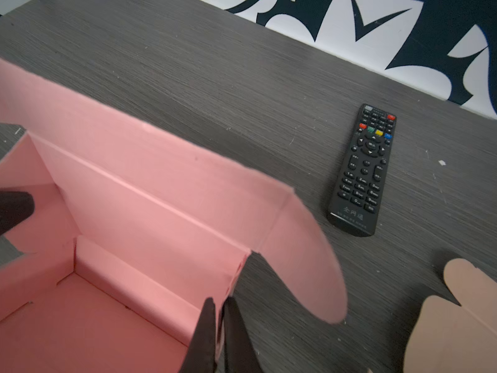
Input: Should a person facing the camera turn left to look at the tan cardboard blank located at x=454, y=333?
Output: yes
Input: After rotating the frame by 180°, which direction from the black remote, left or right, would you look to find the tan cardboard blank?
Output: left
Input: Sorting the black remote and the tan cardboard blank by pixel row counted from the top, largest first, which ends up first in the list: the black remote or the tan cardboard blank?
Output: the tan cardboard blank
